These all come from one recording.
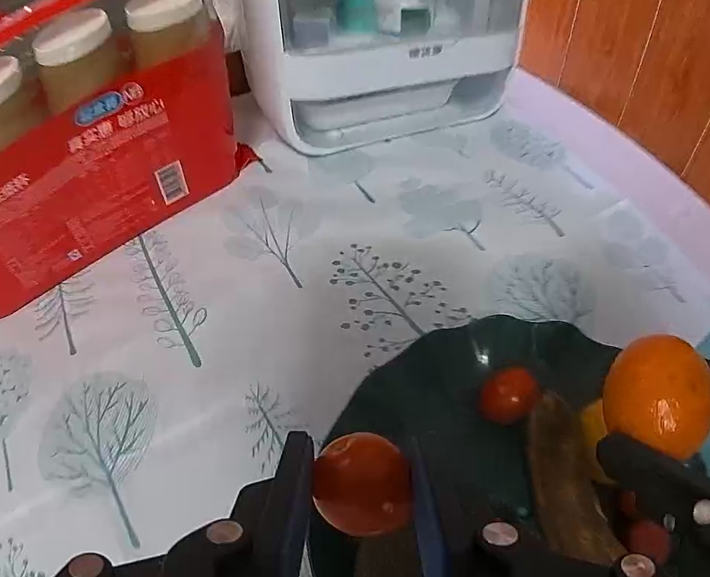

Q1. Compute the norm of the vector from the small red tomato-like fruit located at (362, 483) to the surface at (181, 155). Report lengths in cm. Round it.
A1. 31

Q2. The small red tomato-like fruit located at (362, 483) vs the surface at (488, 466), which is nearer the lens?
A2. small red tomato-like fruit located at (362, 483)

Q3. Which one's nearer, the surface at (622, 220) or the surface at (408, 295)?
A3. surface at (408, 295)

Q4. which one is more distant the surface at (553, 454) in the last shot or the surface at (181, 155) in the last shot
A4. surface at (181, 155) in the last shot

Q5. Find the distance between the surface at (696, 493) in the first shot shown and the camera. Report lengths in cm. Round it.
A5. 9

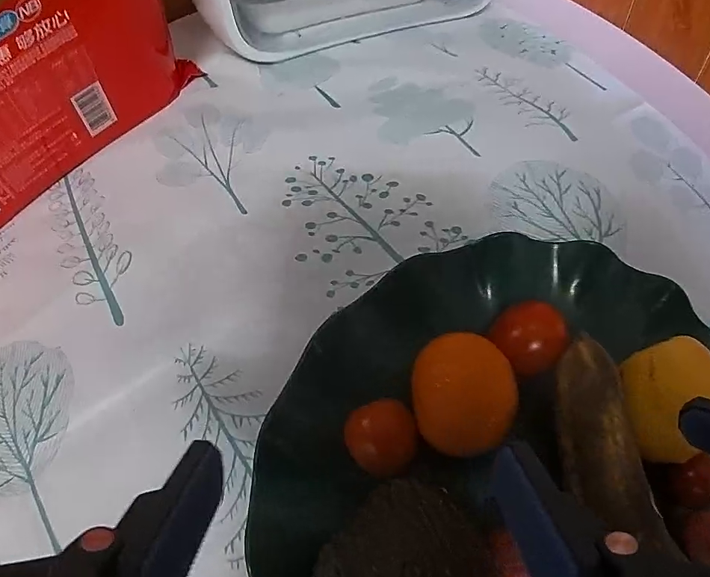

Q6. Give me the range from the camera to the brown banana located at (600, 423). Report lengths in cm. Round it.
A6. 14

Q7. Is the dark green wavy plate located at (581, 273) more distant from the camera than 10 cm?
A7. yes

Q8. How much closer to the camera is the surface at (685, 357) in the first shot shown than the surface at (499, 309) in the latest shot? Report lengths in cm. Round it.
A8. 7

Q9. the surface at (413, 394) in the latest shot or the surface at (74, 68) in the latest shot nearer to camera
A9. surface at (413, 394) in the latest shot

